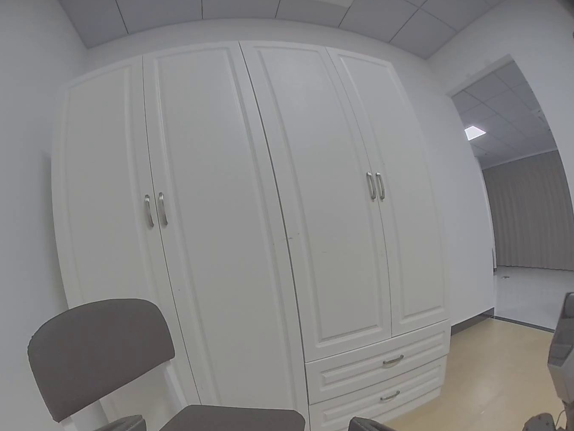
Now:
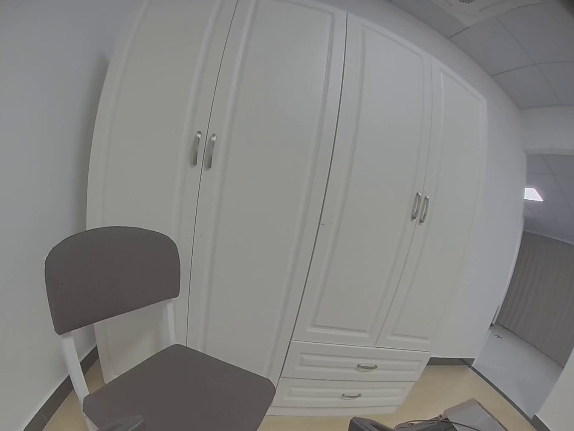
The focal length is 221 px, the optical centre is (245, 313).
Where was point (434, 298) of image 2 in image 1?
[429, 265]
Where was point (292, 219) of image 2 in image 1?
[260, 244]
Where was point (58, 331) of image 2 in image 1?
[56, 419]
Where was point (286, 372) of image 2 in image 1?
[313, 398]
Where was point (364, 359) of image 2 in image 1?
[387, 354]
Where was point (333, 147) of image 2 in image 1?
[272, 164]
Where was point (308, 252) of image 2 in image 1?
[287, 270]
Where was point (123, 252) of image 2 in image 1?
[104, 326]
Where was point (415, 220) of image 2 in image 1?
[376, 199]
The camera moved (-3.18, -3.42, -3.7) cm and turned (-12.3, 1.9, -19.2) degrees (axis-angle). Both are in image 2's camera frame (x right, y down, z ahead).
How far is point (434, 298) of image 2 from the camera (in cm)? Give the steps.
Match in image 1: (429, 265)
Lens distortion: too large to triangulate
Depth by eye: about 80.6 cm
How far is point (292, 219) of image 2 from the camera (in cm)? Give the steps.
Match in image 1: (260, 244)
Lens distortion: too large to triangulate
Depth by eye: about 67.1 cm
